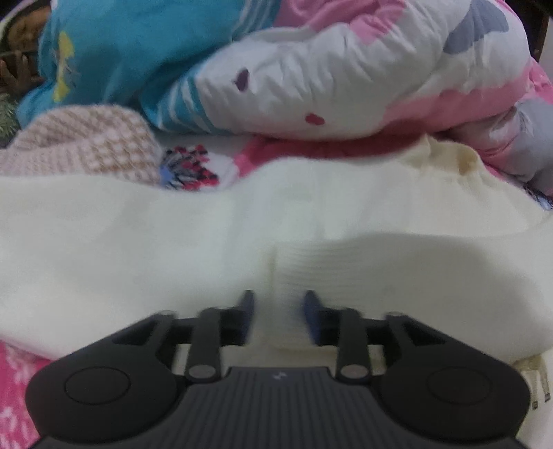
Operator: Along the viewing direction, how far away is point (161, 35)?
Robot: 0.194 metres.
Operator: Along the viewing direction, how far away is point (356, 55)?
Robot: 0.168 metres.
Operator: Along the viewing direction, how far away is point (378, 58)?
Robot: 0.166 metres.
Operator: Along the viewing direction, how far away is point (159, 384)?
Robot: 0.051 metres.
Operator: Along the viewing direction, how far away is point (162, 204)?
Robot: 0.194 metres.
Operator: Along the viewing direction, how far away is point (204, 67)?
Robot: 0.236 metres.
